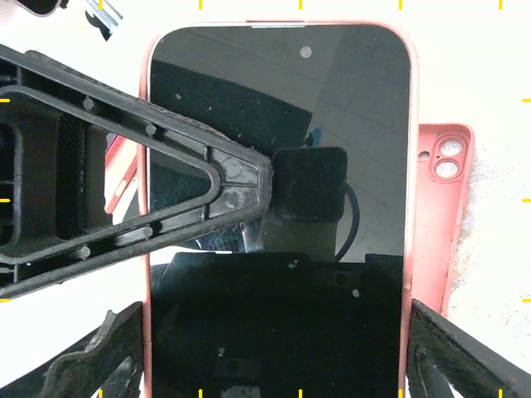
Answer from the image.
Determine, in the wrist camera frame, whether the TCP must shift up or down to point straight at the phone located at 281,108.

The gripper, to aim squarely at the phone located at 281,108, must move in the image up.

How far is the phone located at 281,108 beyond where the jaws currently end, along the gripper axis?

The approach depth from the fingertips to the phone located at 281,108 is about 0.8 in.

